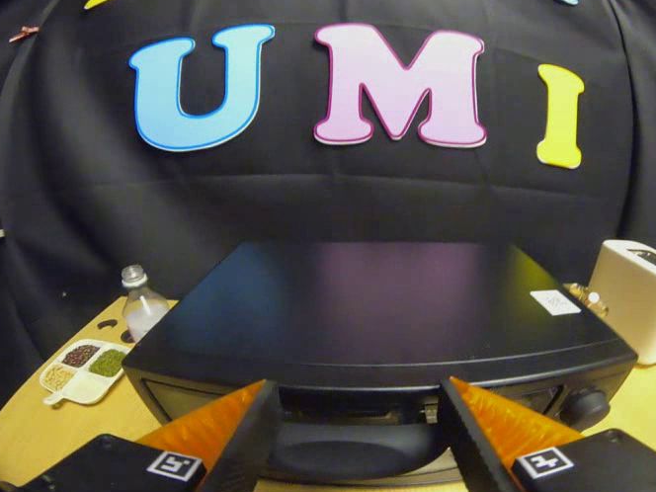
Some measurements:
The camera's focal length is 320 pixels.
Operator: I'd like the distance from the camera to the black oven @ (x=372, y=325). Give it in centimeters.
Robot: 19.1 centimeters.
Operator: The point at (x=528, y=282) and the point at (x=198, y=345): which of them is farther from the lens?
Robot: The point at (x=528, y=282).
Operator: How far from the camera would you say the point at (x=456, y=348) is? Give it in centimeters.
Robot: 16.2 centimeters.
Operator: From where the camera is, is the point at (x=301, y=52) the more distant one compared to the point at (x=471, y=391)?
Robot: Yes.
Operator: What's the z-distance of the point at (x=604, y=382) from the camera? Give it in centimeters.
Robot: 12.9 centimeters.
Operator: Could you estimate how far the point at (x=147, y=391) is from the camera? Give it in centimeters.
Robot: 15.8 centimeters.
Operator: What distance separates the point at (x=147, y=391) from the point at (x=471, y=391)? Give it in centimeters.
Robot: 18.2 centimeters.
